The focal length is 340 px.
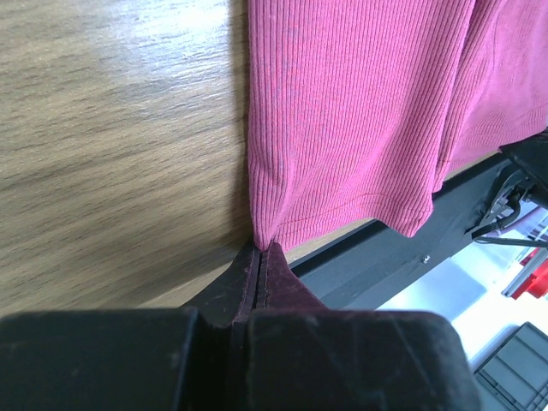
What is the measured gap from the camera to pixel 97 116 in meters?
0.081

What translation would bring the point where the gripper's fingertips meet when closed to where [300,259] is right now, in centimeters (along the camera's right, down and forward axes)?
(2.0, 1.3, 4.7)

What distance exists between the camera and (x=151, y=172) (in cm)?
9.9

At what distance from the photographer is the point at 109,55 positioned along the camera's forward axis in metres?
0.075

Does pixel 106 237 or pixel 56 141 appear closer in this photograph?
pixel 56 141

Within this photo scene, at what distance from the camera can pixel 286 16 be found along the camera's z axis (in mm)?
89

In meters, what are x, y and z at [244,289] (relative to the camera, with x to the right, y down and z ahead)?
(-0.009, 0.021, 0.089)

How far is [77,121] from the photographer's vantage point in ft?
0.260

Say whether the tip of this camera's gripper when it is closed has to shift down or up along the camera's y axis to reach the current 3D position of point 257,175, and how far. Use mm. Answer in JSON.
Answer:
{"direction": "up", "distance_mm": 28}

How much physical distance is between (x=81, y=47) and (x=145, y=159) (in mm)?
32

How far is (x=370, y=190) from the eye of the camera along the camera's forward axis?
168 mm

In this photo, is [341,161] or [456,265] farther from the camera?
[456,265]

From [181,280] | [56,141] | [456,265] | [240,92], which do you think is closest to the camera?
[56,141]

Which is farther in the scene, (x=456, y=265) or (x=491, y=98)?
(x=456, y=265)

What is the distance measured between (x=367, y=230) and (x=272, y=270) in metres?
0.133

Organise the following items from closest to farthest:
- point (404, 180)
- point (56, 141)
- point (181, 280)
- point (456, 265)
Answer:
1. point (56, 141)
2. point (181, 280)
3. point (404, 180)
4. point (456, 265)

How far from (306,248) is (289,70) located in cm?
10.4

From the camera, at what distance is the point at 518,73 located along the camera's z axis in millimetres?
178

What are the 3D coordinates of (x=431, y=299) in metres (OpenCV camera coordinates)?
(0.219, 0.125, 0.468)

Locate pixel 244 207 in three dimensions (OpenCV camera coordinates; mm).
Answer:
(-13, -1, 133)

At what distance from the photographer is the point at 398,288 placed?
329mm

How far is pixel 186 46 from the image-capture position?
0.084m

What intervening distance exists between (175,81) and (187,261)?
7.1cm

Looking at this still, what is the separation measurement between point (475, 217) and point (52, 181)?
0.371 metres

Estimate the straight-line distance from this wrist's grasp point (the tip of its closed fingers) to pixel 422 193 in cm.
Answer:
8.0

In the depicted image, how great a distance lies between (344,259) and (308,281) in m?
0.030

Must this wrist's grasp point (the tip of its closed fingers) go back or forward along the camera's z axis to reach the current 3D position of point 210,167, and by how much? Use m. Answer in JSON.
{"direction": "back", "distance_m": 0.039}
